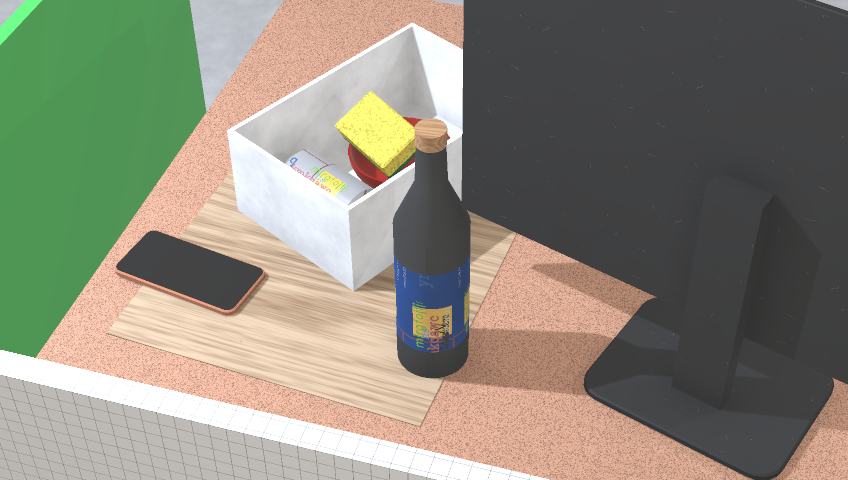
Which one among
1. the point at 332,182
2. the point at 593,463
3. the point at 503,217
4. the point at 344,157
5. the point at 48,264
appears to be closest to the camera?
the point at 593,463

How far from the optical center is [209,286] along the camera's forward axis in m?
1.50

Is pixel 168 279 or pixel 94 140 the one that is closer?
pixel 168 279

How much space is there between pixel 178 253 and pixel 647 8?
2.112 feet

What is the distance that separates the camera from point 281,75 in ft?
5.94

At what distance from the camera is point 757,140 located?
117.3cm

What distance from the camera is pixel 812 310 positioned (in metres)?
1.25

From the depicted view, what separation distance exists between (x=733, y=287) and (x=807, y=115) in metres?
0.20

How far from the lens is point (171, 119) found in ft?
6.93

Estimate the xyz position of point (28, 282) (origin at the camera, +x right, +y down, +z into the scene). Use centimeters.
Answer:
(-52.2, 5.6, 177.8)

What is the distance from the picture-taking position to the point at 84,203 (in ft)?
6.19

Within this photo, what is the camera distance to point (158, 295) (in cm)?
150.4

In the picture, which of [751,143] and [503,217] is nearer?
[751,143]

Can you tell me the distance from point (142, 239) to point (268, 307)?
18.6 cm

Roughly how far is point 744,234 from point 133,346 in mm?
657

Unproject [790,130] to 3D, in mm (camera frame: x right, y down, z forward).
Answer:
(312, -93, 1146)

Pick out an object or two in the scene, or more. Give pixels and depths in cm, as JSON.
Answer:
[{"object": "monitor", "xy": [680, 197], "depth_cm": 126.5}, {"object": "phone", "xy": [190, 272], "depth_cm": 151.8}]

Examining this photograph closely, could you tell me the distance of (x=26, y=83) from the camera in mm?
1678
